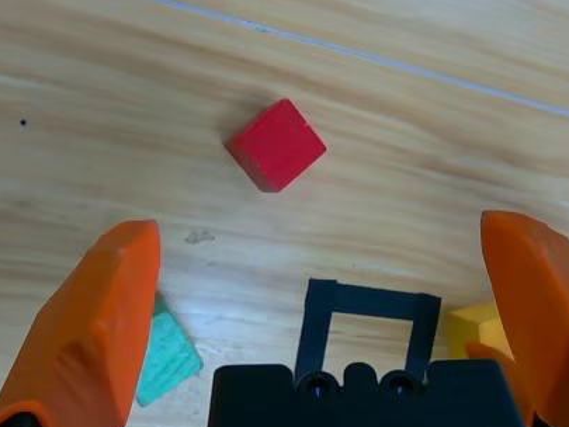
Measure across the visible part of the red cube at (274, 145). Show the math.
True span ≈ 4.3 cm
Edge pixels: (253, 118), (299, 176)
Span in pixels = sqrt((299 - 253)^2 + (176 - 118)^2) = 74 px
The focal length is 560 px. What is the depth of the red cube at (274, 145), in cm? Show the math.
Distance = focal length * true span / span in pixels = 560 * 4.3 / 74 = 32.5 cm
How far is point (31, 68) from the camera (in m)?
0.316
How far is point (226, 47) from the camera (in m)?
0.348
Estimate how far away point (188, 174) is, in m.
0.344
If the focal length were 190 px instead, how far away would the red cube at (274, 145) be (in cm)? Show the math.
Distance = focal length * true span / span in pixels = 190 * 4.3 / 74 = 11.0 cm
